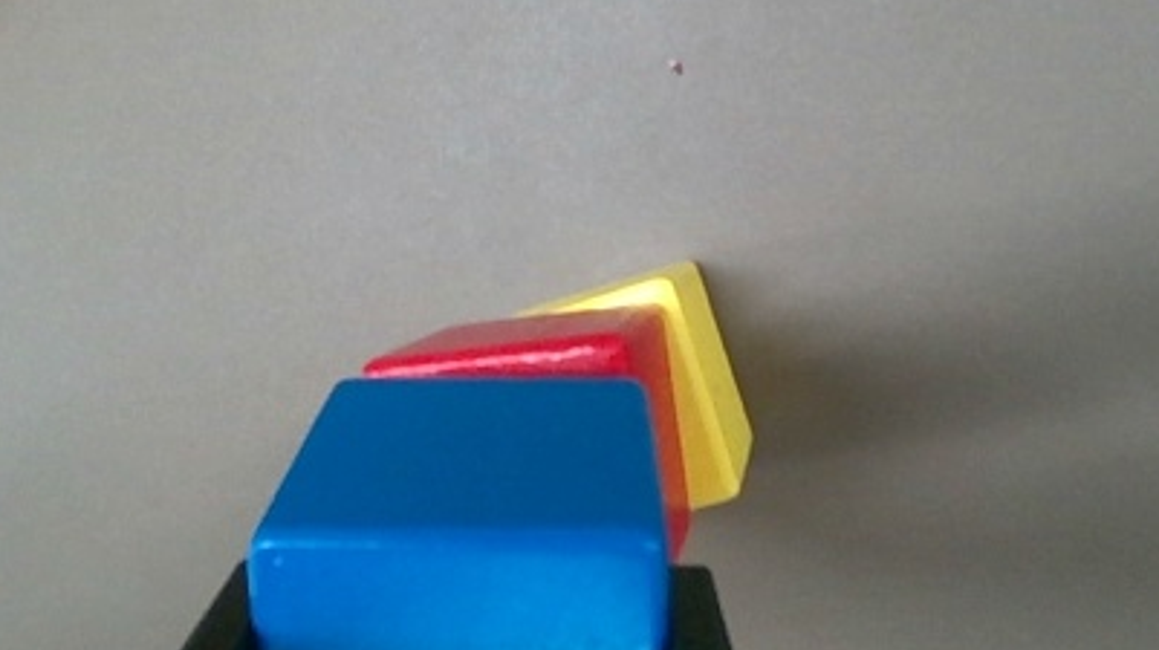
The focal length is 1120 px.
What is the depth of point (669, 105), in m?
0.286
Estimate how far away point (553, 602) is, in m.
0.135
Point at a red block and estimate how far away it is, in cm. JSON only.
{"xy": [614, 339], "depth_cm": 19.7}
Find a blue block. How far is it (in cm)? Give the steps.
Pixel: (460, 550)
Opposite edges: (255, 625), (666, 625)
Apparent size = 666 - 255 = 411 px
Physical size ≈ 5.0 cm
Distance = focal length * physical size / apparent size = 1120 * 5.0 / 411 = 13.6 cm
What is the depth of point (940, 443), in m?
0.273
